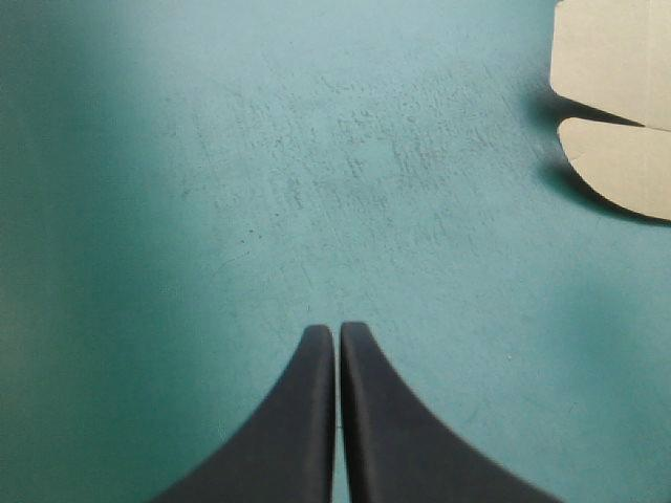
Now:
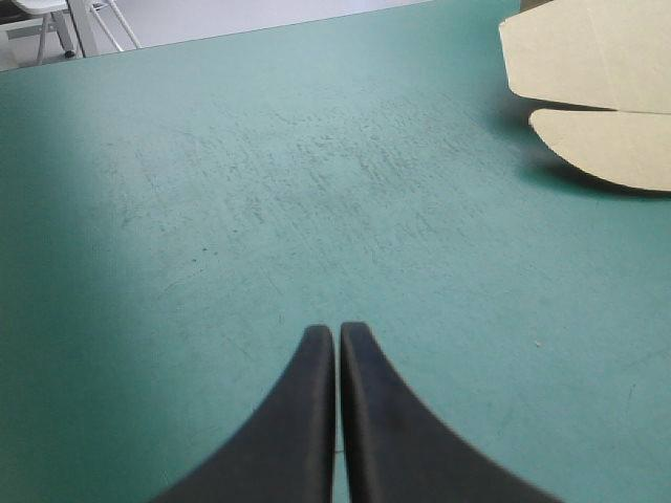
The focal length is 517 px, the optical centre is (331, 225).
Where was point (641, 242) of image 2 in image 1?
[623, 270]
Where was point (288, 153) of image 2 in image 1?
[329, 130]
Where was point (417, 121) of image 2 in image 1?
[455, 102]
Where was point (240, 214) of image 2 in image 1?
[282, 196]
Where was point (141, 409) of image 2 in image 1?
[201, 373]
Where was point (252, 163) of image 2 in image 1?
[295, 139]
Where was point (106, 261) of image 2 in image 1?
[170, 233]
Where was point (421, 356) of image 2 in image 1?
[416, 357]
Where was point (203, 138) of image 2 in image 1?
[252, 102]
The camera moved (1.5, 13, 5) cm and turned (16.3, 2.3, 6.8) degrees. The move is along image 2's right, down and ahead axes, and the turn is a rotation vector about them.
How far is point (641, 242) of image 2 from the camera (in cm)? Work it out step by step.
Same point in image 1: (623, 270)
Lens distortion: small
Corrected for the turn = (623, 270) rotated by (-16.3, -2.3, -6.8) degrees = (624, 387)
Parallax in y = 387 − 242 = 145 px
Pixels from centre = 387 − 225 = 162 px
Depth = (focal length × move down − pixels from centre × move ahead) / parallax = (517 × 13 − 162 × 5) / 145 = (6721 − 810) / 145 = 5911 / 145 = 40.8 cm
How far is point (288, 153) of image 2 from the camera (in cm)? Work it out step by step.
Same point in image 1: (329, 130)
Lens distortion: small
Corrected for the turn = (329, 130) rotated by (-16.3, -2.3, -6.8) degrees = (306, 280)
Parallax in y = 280 − 153 = 127 px
Pixels from centre = 280 − 225 = 55 px
Depth = (focal length × move down − pixels from centre × move ahead) / parallax = (517 × 13 − 55 × 5) / 127 = (6721 − 275) / 127 = 6446 / 127 = 50.8 cm
